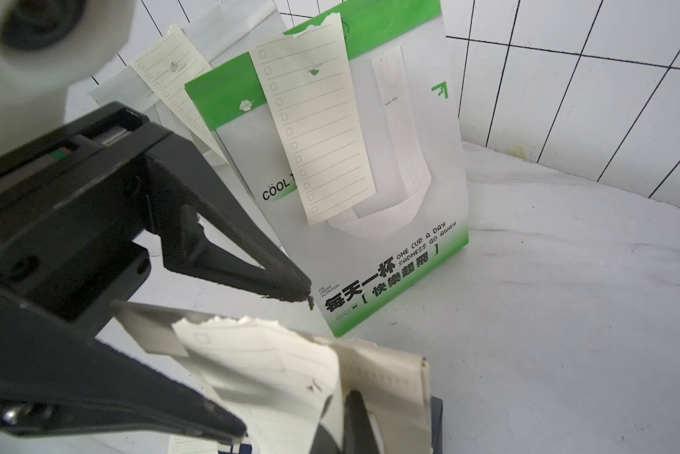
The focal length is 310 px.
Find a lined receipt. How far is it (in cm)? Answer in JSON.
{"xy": [301, 65], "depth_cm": 22.3}
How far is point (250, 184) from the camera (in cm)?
23.7
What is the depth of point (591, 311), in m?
0.322
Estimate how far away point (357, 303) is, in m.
0.337
